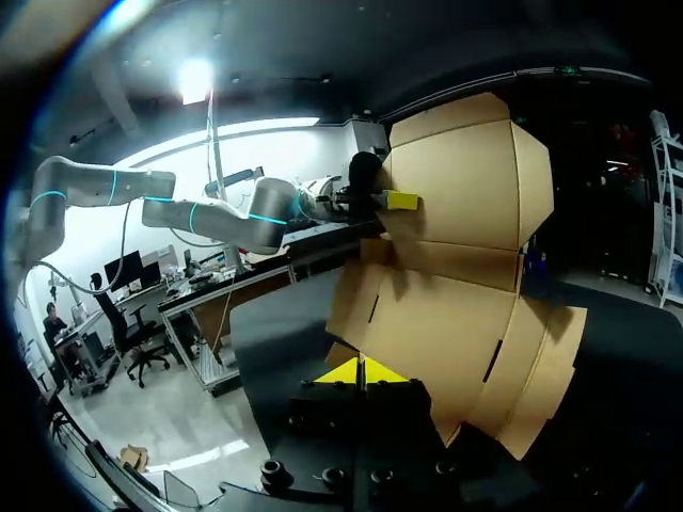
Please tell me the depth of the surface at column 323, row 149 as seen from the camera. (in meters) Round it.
That's 3.37 meters.
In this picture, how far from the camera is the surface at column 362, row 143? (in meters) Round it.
Roughly 3.45 meters.
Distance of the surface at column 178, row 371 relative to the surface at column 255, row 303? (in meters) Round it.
Just about 1.76 meters.
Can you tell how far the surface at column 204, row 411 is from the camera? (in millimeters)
Maybe 1043 millimeters.
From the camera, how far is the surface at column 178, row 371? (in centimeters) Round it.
It's roughly 146 centimeters from the lens.
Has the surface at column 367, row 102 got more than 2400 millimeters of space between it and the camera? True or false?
true
